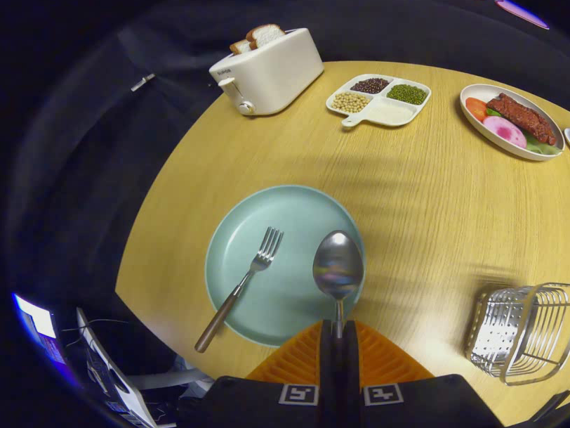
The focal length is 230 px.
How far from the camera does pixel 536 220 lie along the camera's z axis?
15.6cm

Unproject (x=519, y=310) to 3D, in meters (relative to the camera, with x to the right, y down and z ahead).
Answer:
(0.168, 0.080, 0.087)

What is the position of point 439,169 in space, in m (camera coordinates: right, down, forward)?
(0.197, -0.074, 0.247)

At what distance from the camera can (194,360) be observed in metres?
0.280

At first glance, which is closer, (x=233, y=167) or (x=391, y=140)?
(x=391, y=140)

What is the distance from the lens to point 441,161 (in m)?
0.251

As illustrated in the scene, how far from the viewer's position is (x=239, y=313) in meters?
0.271

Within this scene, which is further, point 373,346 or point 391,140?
point 391,140

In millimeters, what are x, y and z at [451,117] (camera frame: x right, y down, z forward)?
(257, -197, 274)

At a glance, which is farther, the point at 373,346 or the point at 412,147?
the point at 412,147

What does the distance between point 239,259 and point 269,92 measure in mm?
331

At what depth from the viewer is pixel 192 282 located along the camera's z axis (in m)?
0.336

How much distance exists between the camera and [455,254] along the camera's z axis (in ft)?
0.646

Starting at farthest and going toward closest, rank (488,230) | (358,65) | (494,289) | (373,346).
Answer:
(358,65) > (488,230) > (494,289) > (373,346)

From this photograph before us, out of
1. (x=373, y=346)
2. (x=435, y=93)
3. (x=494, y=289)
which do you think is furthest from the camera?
(x=435, y=93)

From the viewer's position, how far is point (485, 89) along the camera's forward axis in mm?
245

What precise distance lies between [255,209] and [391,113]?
26.8 cm

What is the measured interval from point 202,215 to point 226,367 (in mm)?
279

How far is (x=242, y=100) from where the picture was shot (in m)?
0.399

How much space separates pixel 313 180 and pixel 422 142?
172mm

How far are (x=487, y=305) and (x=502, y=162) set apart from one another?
23.6cm

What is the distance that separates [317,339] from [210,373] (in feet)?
0.935

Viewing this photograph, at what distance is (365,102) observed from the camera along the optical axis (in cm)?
33.6
